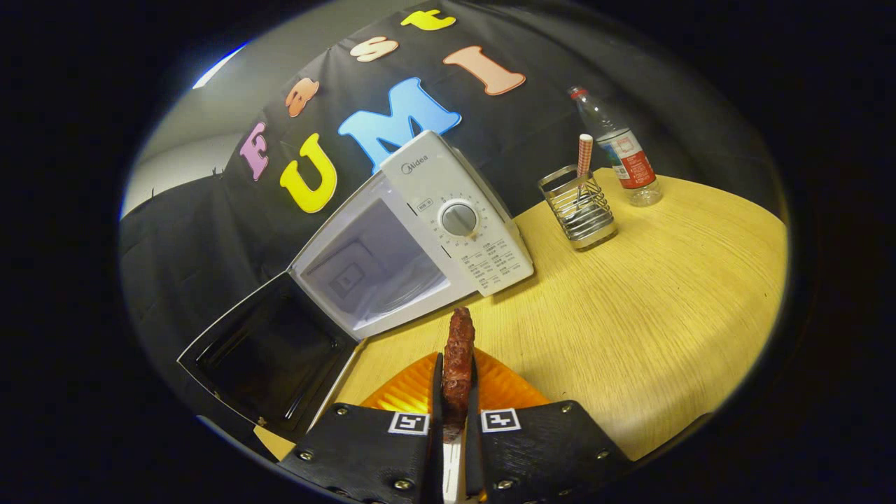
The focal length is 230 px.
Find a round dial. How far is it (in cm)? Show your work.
Position in the image: (458, 215)
Edge pixels: (440, 219), (477, 219)
Size in the image = 477 - 440 = 37 px
Actual size ≈ 4.1 cm
Distance = focal length × actual size / size in the image = 230 × 4.1 / 37 = 25.5 cm
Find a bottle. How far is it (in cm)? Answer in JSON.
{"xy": [614, 137], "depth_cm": 20.1}
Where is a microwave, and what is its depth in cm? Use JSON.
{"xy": [359, 281], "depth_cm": 52.3}
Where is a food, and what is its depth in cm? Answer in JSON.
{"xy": [456, 422], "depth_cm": 8.0}
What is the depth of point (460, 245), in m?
0.27
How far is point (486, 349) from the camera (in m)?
0.22
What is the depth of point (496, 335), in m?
0.23
